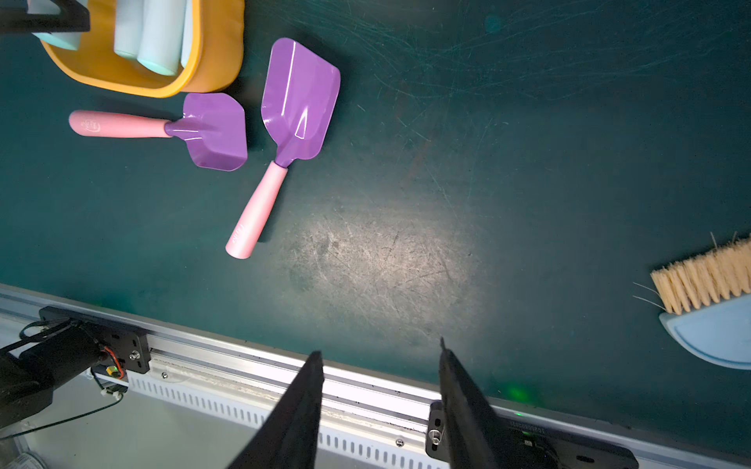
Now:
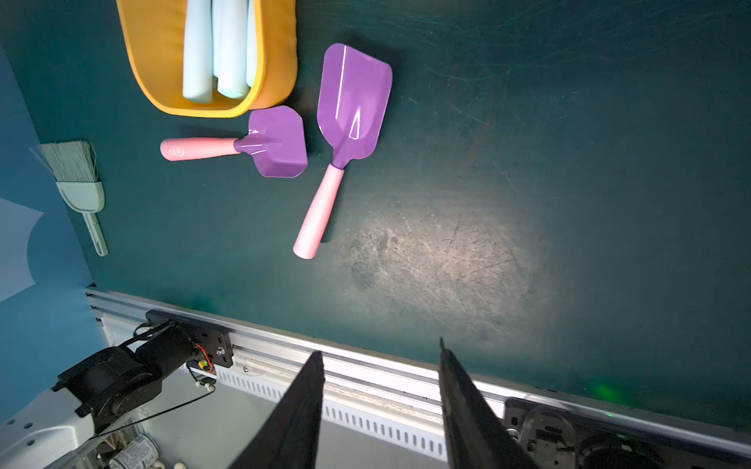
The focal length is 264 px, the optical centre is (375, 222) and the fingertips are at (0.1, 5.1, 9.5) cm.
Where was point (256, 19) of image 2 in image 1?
out of view
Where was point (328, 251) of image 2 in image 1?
[265, 251]
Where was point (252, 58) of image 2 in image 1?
[188, 36]
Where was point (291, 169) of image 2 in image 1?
[230, 162]
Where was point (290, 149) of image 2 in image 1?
[229, 140]
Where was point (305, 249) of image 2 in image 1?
[239, 248]
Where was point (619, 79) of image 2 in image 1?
[541, 116]
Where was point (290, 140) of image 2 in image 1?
[230, 130]
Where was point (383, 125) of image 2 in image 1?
[329, 128]
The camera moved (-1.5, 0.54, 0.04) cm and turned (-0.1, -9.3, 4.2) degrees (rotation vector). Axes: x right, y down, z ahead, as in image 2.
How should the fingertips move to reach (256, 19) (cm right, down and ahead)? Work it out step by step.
Match in image 1: out of view, so can't triangulate
Depth ≈ 19.9 cm
Right of the camera ≈ -9.0 cm
Down from the camera ≈ -14.2 cm
From the fingertips = (right, down, depth) − fingertips = (-9.0, -14.2, 19.9) − (0.1, 5.1, 9.5) = (-9.1, -19.3, 10.4) cm
Is that point where the fingertips would close? no
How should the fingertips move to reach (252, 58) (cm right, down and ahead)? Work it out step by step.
Match in image 1: (188, 36)
Lens distortion: small
Corrected for the turn = (188, 36) rotated by (0.1, 9.3, -4.2) degrees = (235, 64)
Disparity in x = 235 − 252 = -17 px
Pixels from centre = 235 − 375 = -140 px
Depth = (focal length × move right − pixels from centre × move ahead) ÷ disparity = (264 × (-1.5) − (-140) × 0.04) ÷ (-17) = (-396 − (-5.6)) ÷ (-17) = -390.4 ÷ (-17) = 23.0 cm
Right of the camera ≈ -10.7 cm
Down from the camera ≈ -13.4 cm
From the fingertips = (right, down, depth) − fingertips = (-10.7, -13.4, 23.0) − (0.1, 5.1, 9.5) = (-10.8, -18.5, 13.5) cm
Is that point where the fingertips would close? no
